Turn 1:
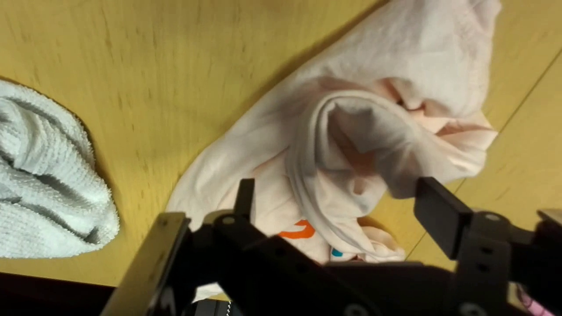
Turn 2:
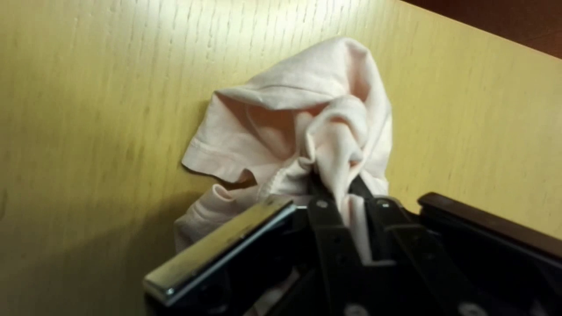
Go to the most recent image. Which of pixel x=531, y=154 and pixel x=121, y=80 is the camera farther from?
pixel x=531, y=154
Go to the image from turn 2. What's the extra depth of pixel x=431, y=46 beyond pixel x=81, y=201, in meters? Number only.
0.080
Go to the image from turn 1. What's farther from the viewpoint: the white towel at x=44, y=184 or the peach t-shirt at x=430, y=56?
white towel
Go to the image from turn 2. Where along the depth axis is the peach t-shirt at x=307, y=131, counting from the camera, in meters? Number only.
0.148
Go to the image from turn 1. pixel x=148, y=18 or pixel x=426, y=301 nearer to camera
pixel x=426, y=301
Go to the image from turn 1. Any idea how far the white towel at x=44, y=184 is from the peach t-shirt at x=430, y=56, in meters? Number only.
0.306
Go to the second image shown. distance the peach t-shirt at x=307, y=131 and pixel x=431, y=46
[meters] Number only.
0.186
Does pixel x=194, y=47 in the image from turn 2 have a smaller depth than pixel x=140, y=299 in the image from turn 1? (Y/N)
N
